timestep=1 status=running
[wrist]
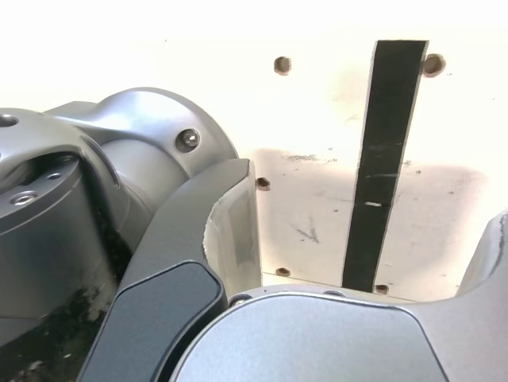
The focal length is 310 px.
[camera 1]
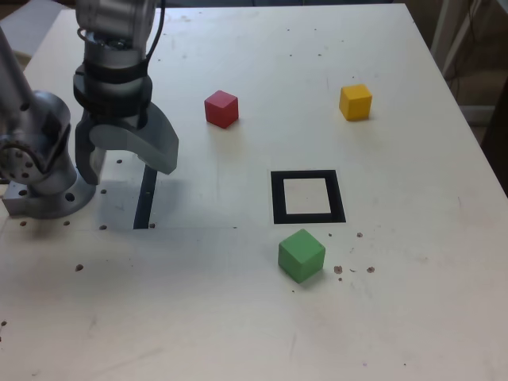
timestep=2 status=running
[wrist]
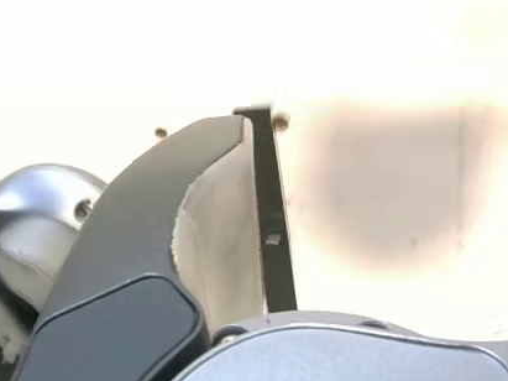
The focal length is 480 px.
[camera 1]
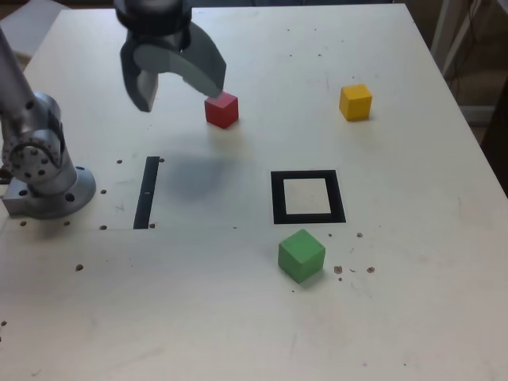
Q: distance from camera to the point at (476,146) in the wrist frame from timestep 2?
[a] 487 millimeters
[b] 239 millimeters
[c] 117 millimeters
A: b
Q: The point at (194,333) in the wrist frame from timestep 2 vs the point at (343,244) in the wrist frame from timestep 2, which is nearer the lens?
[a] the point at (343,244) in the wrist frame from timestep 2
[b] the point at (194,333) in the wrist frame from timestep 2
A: b
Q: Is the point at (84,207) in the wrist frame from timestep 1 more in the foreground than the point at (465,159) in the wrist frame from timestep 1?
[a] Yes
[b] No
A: a
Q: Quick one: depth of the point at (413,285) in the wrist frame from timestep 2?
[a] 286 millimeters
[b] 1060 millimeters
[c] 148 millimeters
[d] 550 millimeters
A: a
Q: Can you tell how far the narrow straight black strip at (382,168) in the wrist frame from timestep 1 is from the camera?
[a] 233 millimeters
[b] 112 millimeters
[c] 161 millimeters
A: c
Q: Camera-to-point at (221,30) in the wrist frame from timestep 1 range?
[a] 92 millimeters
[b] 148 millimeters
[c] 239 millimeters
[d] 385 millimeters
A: b
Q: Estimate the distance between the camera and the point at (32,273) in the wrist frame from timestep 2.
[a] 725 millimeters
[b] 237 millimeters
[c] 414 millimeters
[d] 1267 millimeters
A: b
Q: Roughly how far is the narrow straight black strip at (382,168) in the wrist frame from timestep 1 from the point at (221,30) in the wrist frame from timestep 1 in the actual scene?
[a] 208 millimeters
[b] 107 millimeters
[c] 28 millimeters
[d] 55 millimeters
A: b
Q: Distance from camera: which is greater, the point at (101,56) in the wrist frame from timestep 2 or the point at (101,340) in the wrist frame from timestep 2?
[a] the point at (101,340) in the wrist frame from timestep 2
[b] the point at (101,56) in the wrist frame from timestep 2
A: b
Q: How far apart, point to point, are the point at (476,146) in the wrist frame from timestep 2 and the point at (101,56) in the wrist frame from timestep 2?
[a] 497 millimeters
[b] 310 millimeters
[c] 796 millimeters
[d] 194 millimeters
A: d
